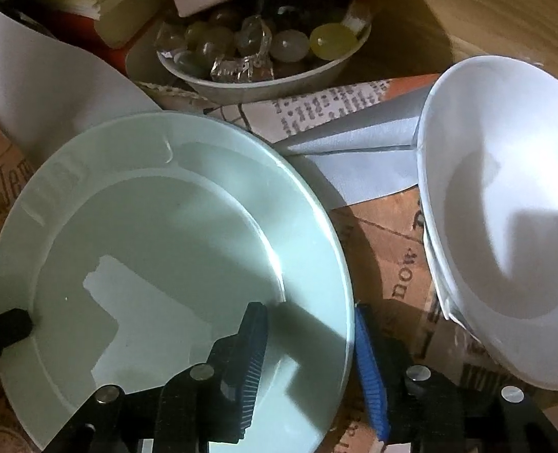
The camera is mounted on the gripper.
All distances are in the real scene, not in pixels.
Measured point to point, the spot at pixel (276, 359) and the spot at pixel (257, 131) are 3.5 inches apart.
The z-distance from the camera to the spot at pixel (291, 209) is 4.5 inches.
Seen from the camera, the spot at pixel (78, 295) lies at a depth of 4.9 inches.
The camera depth at the spot at pixel (257, 131) is 4.6 inches.
The distance from the camera to the spot at pixel (165, 342) is 4.7 inches.
The spot at pixel (351, 450) sits 3.8 inches from the camera.
From the look of it, the spot at pixel (381, 173) is 4.8 inches from the camera.
The straight-line distance between the spot at pixel (351, 450) and the spot at pixel (78, 295) is 5.3 inches.
